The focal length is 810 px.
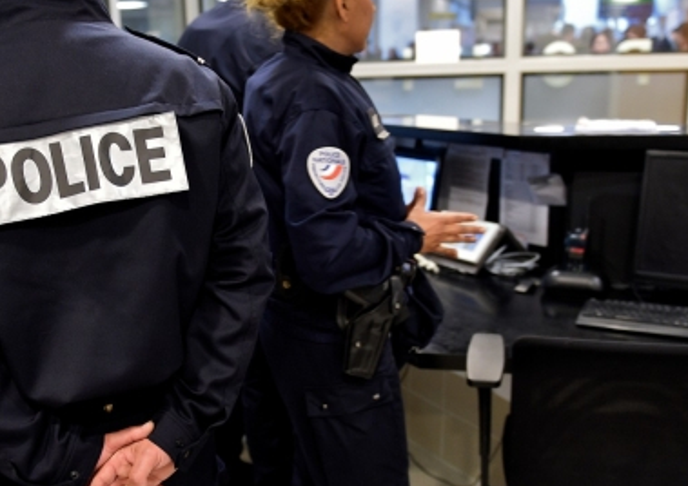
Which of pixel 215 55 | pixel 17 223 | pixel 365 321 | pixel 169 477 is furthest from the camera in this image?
pixel 215 55

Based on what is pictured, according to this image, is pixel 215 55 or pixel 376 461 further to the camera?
pixel 215 55

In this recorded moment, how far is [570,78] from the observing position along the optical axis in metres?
4.89

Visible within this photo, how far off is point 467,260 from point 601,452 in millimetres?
867

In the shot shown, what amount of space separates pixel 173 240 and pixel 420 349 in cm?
71

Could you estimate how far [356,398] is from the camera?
59.2 inches

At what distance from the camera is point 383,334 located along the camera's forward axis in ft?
4.88

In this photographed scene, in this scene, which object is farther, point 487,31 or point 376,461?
point 487,31

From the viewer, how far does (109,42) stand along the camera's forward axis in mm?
1084

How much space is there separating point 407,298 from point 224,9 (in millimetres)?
1106

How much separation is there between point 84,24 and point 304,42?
48cm

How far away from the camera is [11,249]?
39.9 inches

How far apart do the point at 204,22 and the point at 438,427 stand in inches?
54.2

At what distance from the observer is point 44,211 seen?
1.01 metres

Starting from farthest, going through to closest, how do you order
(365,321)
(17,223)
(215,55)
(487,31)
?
1. (487,31)
2. (215,55)
3. (365,321)
4. (17,223)

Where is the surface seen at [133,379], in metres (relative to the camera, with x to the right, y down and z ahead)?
(-0.29, 0.19, 1.09)

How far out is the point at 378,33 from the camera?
532 cm

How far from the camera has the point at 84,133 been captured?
1.02m

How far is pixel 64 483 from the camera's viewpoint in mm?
1071

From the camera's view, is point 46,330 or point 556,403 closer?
point 46,330

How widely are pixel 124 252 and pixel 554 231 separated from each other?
4.80 ft

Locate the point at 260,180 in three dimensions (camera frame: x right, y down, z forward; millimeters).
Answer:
(-155, -116, 1502)

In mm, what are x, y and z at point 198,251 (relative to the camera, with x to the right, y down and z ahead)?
(-209, 12, 1153)
